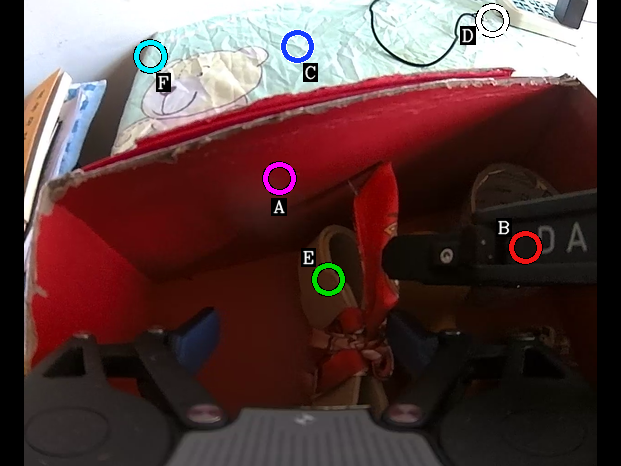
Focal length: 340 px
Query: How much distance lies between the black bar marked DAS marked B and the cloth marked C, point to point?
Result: 39.2cm
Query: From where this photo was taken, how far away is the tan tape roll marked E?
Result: 18.8cm
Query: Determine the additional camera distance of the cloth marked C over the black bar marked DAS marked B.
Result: 30.7cm
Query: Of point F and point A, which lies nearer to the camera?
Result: point A
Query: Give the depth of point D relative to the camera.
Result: 41.1cm
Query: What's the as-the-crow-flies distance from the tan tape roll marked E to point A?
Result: 6.3cm
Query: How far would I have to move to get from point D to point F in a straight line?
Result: 52.9cm
